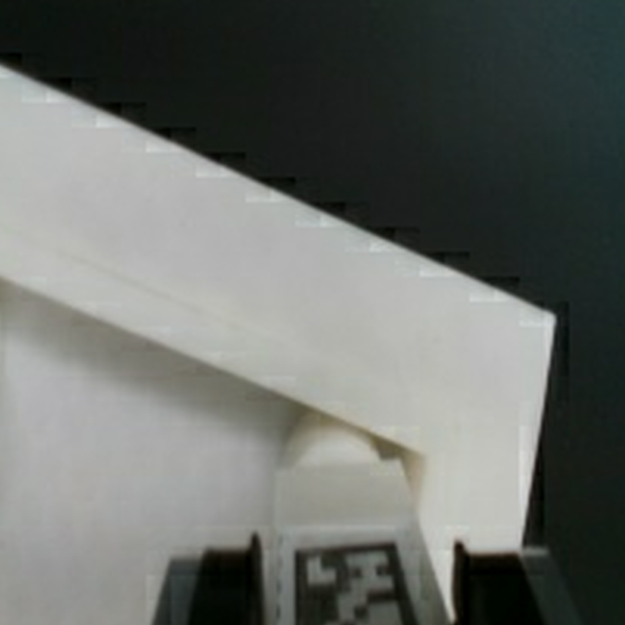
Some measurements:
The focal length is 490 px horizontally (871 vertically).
Q: Tell me how far into the scene the spot at (495, 116) sits, measured from the camera.
A: Approx. 140 millimeters
Q: Estimate the distance between the camera and the spot at (495, 278).
A: Approx. 143 millimeters
Q: Does the camera see the spot at (359, 374) from a shorter distance than the spot at (499, 29)?
A: Yes
Q: Depth of the spot at (26, 471) from the viewer?
A: Approx. 141 millimeters
Q: Check whether the distance from the camera to the spot at (601, 492) exceeds 80 millimeters.
A: Yes
Q: What's the distance from my viewpoint to the spot at (209, 455)?
A: Approx. 142 millimeters
Q: Distance between the spot at (499, 29) and the spot at (359, 374) please
A: Approx. 72 millimeters
